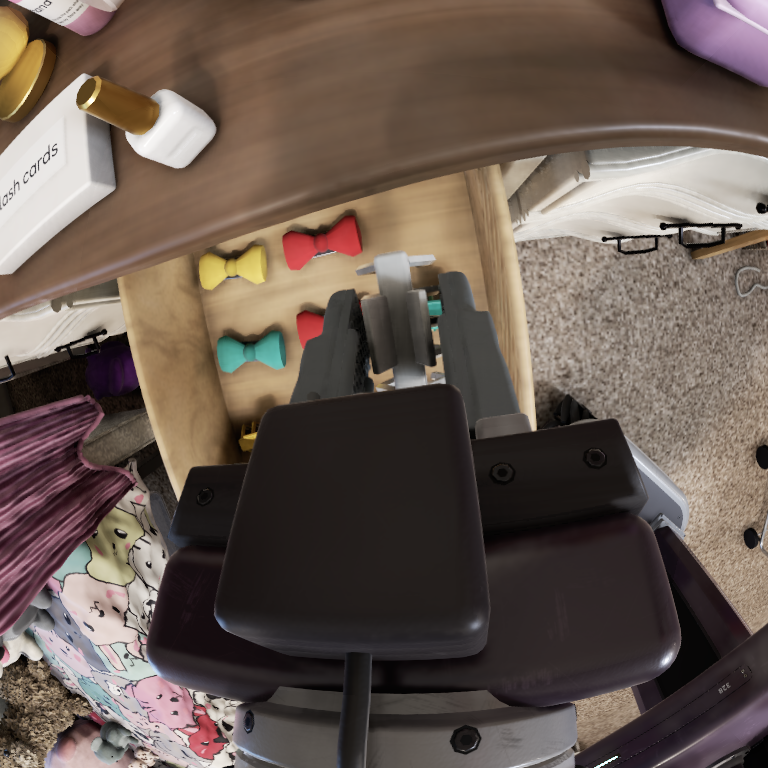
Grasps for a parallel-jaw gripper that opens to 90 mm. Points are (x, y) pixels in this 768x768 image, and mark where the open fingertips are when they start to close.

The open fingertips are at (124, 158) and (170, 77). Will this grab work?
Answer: Yes

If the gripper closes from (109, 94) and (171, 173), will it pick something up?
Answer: Yes

